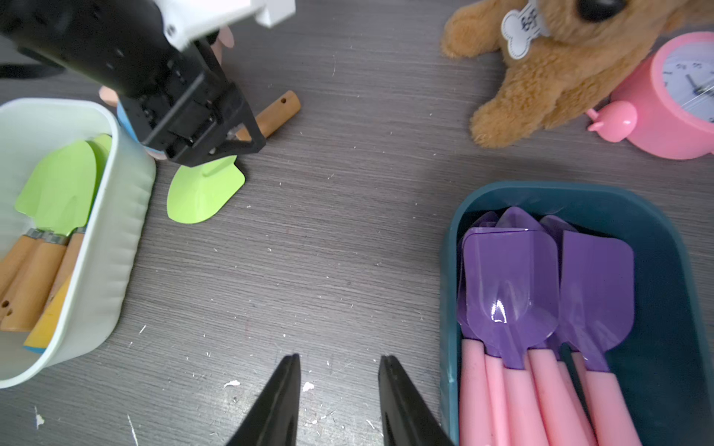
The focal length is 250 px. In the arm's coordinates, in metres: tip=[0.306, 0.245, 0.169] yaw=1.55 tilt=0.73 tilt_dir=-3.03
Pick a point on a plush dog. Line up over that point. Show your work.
Plush dog: pixel (576, 64)
Where the gripper would land: (365, 323)
Error right in the image ≈ 0.171 m
Error up in the image ≈ 0.188 m
Image right, in the arm's axes = (cos(yaw), sin(yaw)) = (cos(1.55), sin(1.55)) = (0.021, 1.000)
Image up, in the arm's axes = (-sin(yaw), cos(yaw)) = (-1.000, 0.021)
Move = error right × image right + error up × image up = 0.171 × (0.021, 1.000) + 0.188 × (-1.000, 0.021) = (-0.184, 0.175) m
Target = tip + move = (0.306, 0.245) + (-0.184, 0.175) = (0.122, 0.420) m
Length of the move = √((-0.184)² + 0.175²) = 0.254 m
Lined up already (within 0.02 m)? 0.254 ≥ 0.02, so no
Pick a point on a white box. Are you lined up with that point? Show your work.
White box: pixel (117, 217)
Where the gripper would land: (365, 323)
Error right in the image ≈ -0.239 m
Error up in the image ≈ 0.092 m
Image right, in the arm's axes = (cos(yaw), sin(yaw)) = (cos(1.55), sin(1.55)) = (0.021, 1.000)
Image up, in the arm's axes = (-sin(yaw), cos(yaw)) = (-1.000, 0.021)
Move = error right × image right + error up × image up = -0.239 × (0.021, 1.000) + 0.092 × (-1.000, 0.021) = (-0.097, -0.237) m
Target = tip + move = (0.306, 0.245) + (-0.097, -0.237) = (0.209, 0.008) m
Length of the move = √((-0.097)² + (-0.237)²) = 0.256 m
Lined up (within 0.02 m)? 0.256 ≥ 0.02, so no
